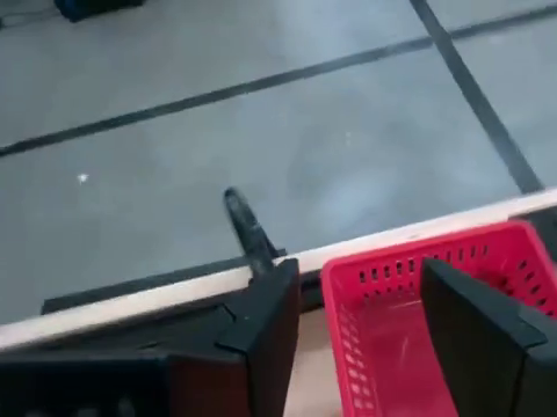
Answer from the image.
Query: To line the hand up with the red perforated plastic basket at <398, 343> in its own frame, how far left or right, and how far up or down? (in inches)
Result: 1.2 inches right and 3.9 inches down
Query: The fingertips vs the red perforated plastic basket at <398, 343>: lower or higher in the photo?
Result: higher
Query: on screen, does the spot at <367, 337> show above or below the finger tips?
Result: below
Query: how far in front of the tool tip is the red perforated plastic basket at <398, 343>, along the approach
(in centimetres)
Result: 8.8 centimetres
